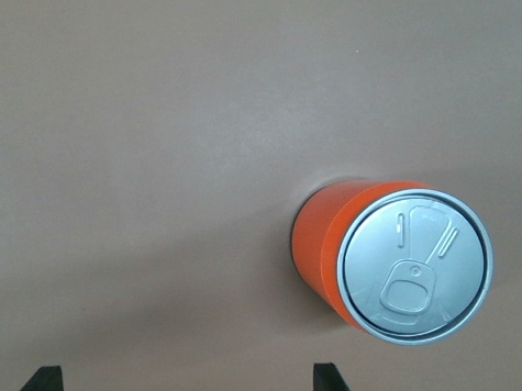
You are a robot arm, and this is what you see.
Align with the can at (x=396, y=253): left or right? right
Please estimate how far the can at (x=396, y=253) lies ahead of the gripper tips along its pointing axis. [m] ~0.276 m
